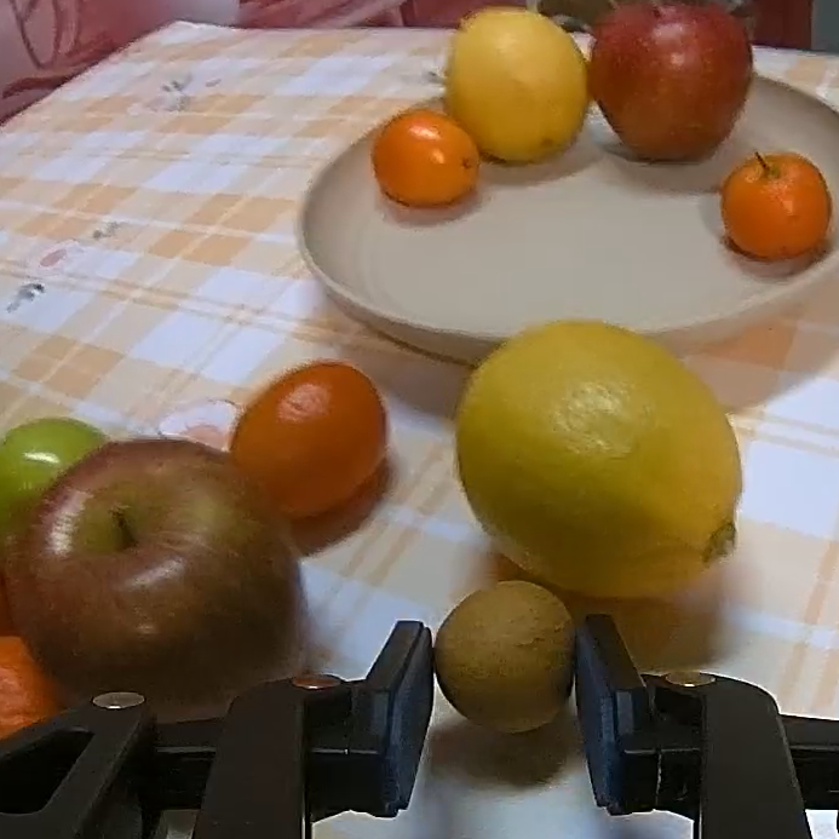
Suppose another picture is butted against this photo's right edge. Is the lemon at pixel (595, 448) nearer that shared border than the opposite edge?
Yes
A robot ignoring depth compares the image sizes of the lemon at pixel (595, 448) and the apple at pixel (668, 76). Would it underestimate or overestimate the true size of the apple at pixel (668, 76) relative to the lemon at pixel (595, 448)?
Underestimate
